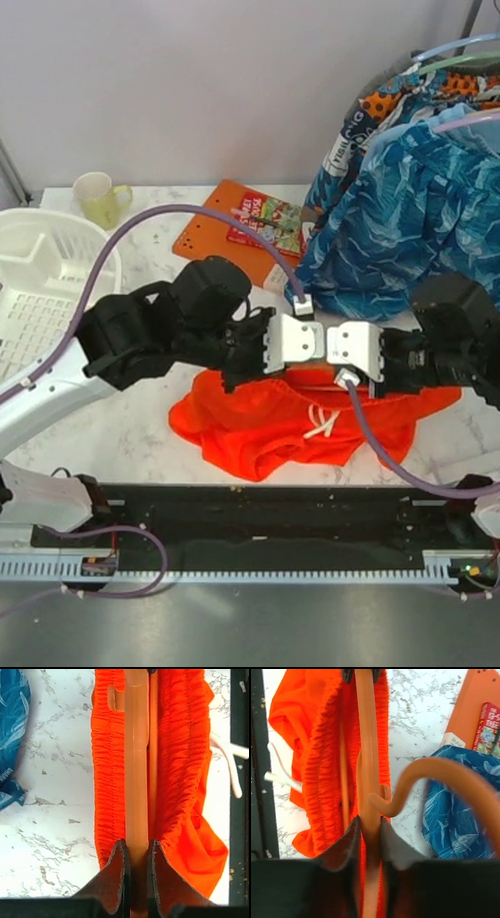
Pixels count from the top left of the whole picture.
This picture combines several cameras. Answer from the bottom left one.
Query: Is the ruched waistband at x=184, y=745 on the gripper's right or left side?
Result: right
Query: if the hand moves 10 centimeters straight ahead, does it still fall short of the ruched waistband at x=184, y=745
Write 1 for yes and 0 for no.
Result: 0
